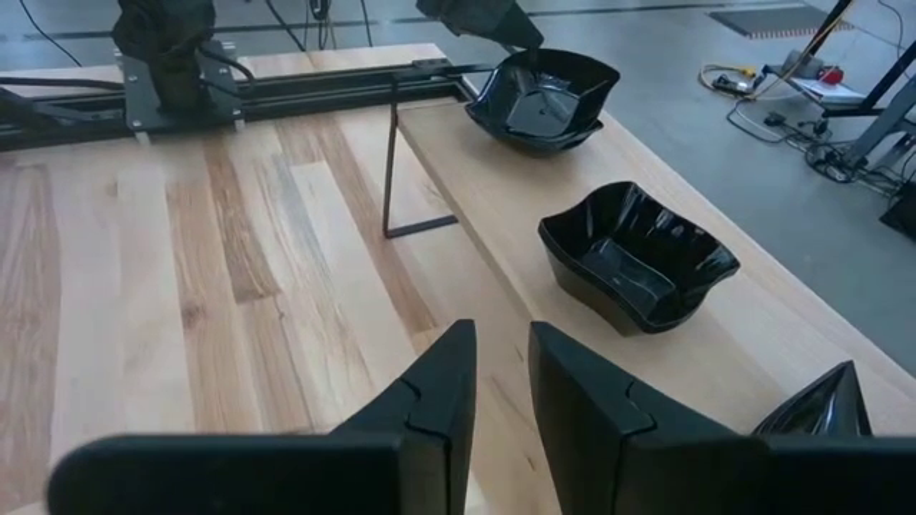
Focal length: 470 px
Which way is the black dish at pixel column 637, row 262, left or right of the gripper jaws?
Right.

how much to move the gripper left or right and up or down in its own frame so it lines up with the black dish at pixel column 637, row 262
Right 10 centimeters, then down 5 centimeters.

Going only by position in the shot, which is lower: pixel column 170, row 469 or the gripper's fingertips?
Pixel column 170, row 469.

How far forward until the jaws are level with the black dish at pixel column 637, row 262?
Roughly 18 centimeters.

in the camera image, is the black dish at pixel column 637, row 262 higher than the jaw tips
Yes.

